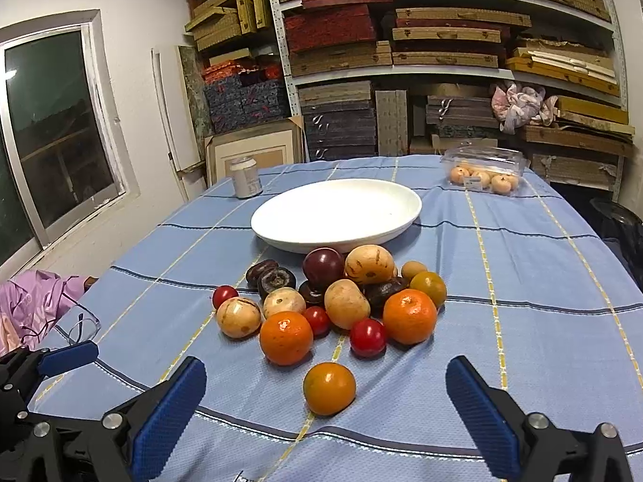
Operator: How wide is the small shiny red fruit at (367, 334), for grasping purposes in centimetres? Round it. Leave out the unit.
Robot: 3
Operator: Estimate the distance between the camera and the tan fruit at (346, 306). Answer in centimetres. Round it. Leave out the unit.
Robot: 25
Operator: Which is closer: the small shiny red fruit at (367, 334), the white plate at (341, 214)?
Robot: small shiny red fruit
